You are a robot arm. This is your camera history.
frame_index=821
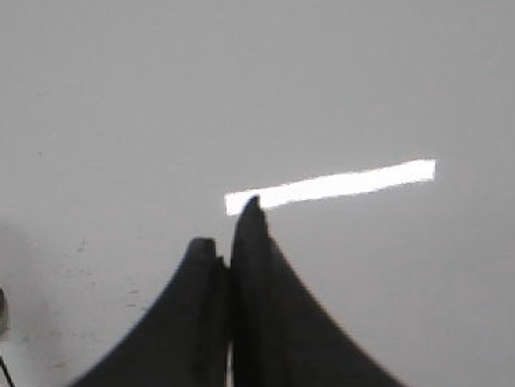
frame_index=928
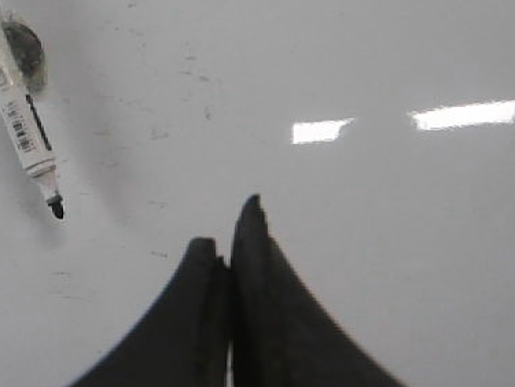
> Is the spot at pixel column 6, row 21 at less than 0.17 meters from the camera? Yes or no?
No.
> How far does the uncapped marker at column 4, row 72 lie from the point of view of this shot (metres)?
0.285 meters.
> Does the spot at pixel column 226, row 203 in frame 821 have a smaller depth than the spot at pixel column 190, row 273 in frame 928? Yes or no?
No.
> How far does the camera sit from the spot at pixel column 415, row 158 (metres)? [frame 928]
0.306 meters.
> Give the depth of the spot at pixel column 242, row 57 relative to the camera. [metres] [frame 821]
0.400 meters.
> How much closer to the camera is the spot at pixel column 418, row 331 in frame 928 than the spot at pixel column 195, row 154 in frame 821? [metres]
0.089 meters.
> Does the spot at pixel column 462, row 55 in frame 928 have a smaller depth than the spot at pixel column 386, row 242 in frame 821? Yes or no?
Yes.
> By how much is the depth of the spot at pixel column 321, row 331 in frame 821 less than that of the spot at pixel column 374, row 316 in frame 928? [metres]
0.213 meters.
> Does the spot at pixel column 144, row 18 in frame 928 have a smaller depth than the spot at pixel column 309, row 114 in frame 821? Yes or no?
Yes.
